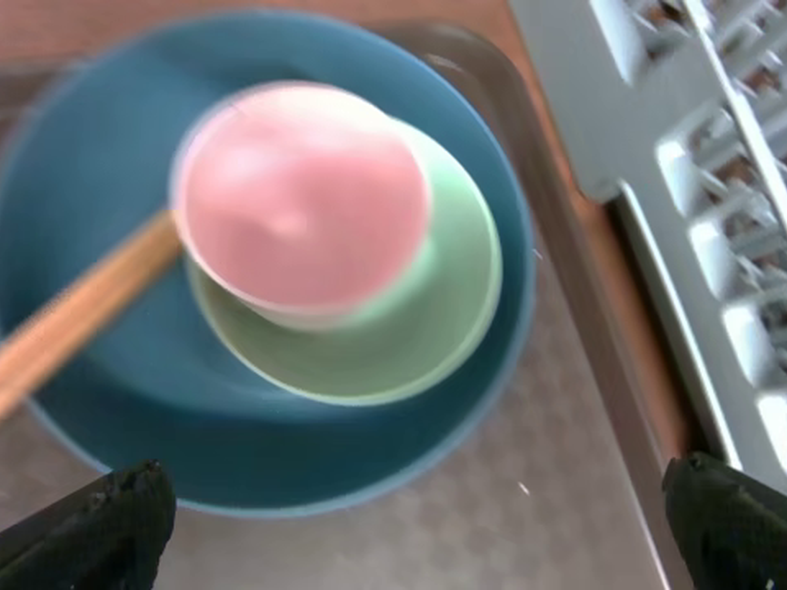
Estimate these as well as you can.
What left-right and up-down translation of the end effector aligns it with the pink cup at (300, 187), leaving depth alone?
0.036 metres left and 0.028 metres up.
How far to go forward till I'm level with the dark-blue plate at (268, 453)?
Roughly 0.090 metres.
Does the mint-green bowl at (366, 363) lie closer than 0.15 metres to the tips of the claw? Reply YES or NO.
YES.
Left or right of the gripper: the dark-blue plate at (268, 453)?
Left.
find the forward offset of the pink cup at (300, 187) from the fingertips along the gripper's pointing direction
Roughly 0.099 metres.
